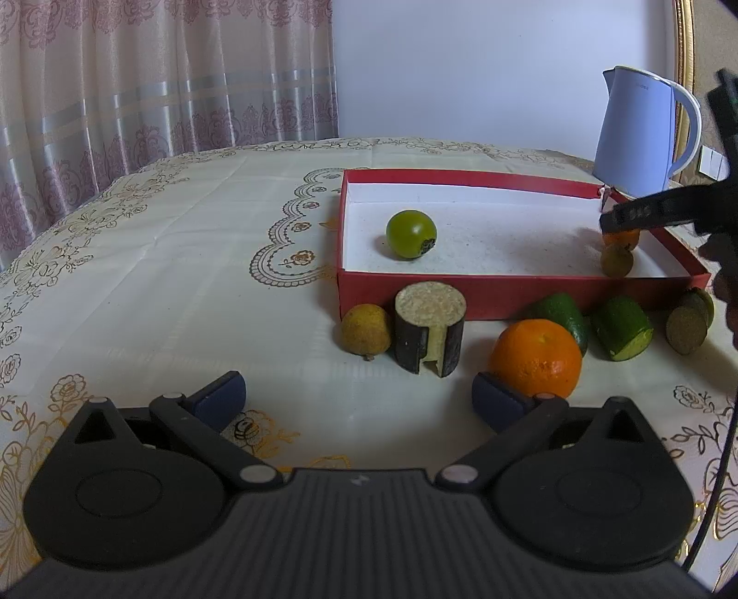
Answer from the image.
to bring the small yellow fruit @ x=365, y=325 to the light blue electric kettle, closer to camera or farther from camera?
Farther
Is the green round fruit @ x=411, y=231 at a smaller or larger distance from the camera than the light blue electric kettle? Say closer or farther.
Closer
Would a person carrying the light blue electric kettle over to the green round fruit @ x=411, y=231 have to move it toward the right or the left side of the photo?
Left
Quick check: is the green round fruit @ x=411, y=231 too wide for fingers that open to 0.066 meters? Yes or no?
No
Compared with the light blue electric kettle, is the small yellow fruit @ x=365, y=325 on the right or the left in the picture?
Left
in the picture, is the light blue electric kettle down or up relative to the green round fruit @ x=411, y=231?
Up
